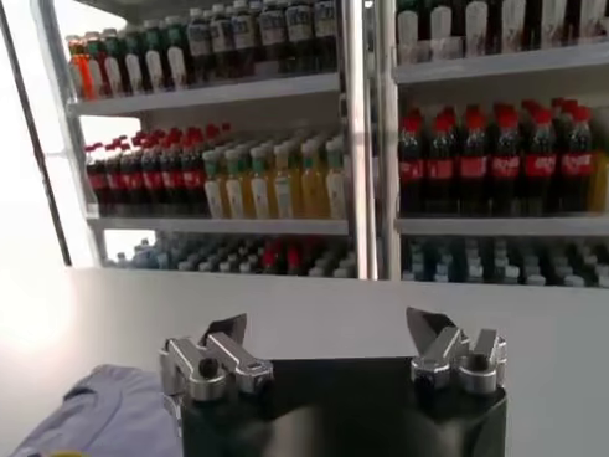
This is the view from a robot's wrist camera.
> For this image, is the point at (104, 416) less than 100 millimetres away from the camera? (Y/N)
N.
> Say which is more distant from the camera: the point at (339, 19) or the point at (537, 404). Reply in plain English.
It would be the point at (339, 19).
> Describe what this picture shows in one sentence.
A two-jawed gripper is in front of a pale surface, with shelves full of bottled drinks behind it and a piece of crumpled cloth off to the left.
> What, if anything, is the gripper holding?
Nothing visible
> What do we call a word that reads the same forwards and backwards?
It is called a palindrome.
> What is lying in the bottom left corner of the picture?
It is a crumpled piece of grey-purple fabric.
